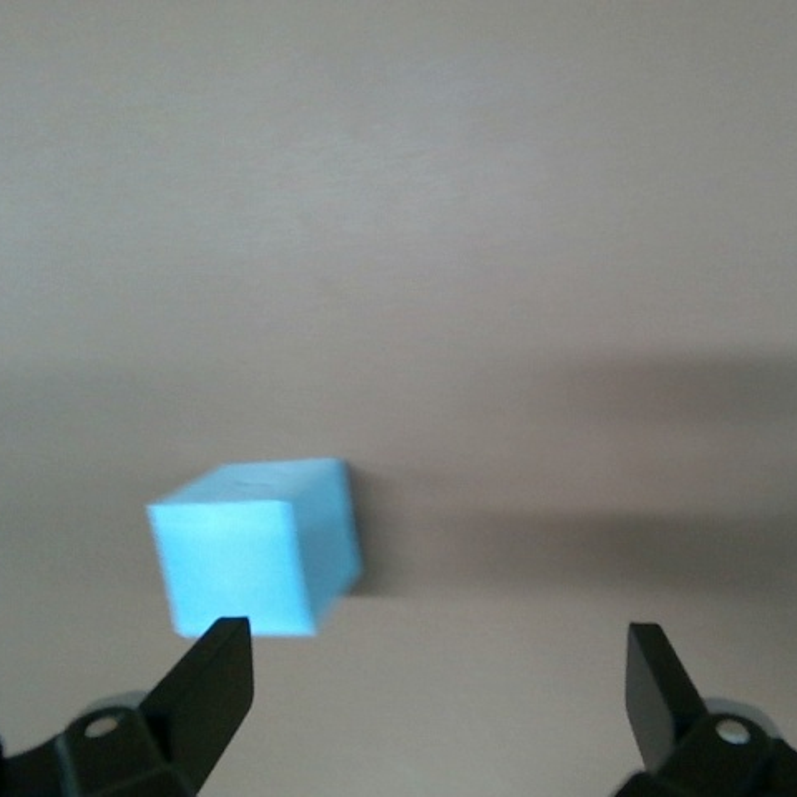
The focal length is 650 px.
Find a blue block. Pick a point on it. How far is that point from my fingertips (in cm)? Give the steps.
Where the fingertips would meet: pixel (445, 635), depth ≈ 16.4 cm
Blue block: pixel (256, 540), depth ≈ 24.4 cm
Forward = object depth - fingertip depth = 24.4 - 16.4 = 8.0 cm
Right of the fingertips ≈ -7.7 cm
Down from the fingertips ≈ -0.7 cm
Distance = √(forward² + right² + down²) = √(8.0² + (-7.7)² + (-0.7)²) = 11.1 cm
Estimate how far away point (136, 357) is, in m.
0.311
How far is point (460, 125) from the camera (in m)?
0.268
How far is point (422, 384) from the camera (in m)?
0.294
